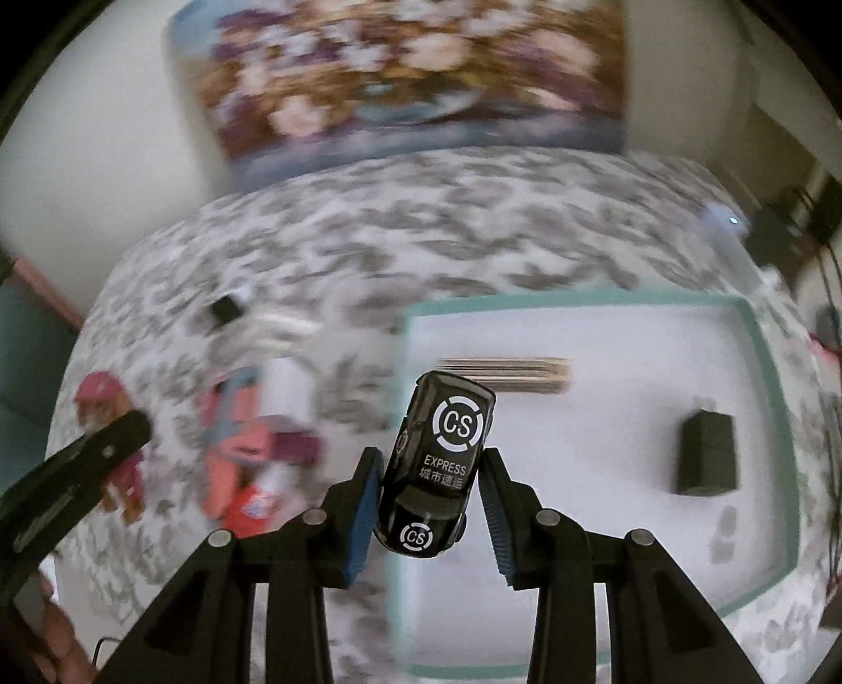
A gripper closing on the toy car needs an opening of about 1.2 inches.
